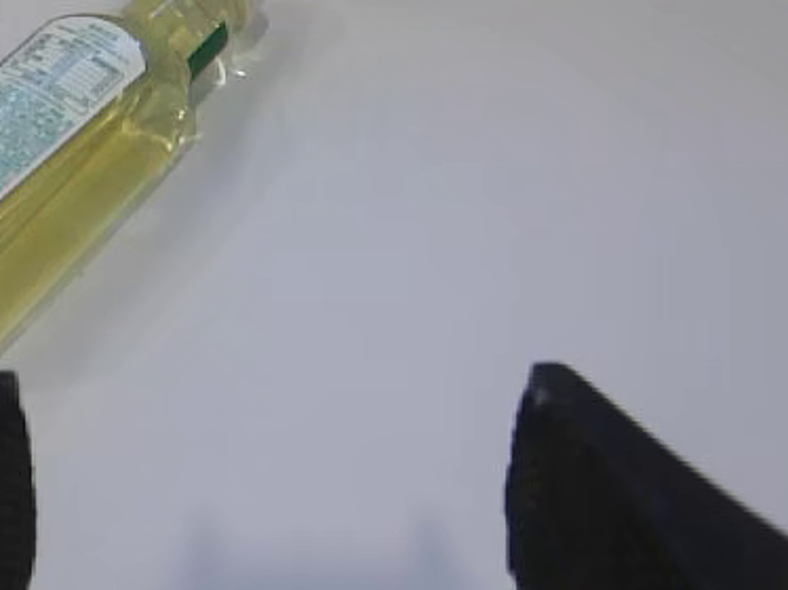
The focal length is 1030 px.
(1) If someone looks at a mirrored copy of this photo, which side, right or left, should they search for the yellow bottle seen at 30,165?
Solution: Right
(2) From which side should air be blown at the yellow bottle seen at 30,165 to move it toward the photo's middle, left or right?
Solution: Left
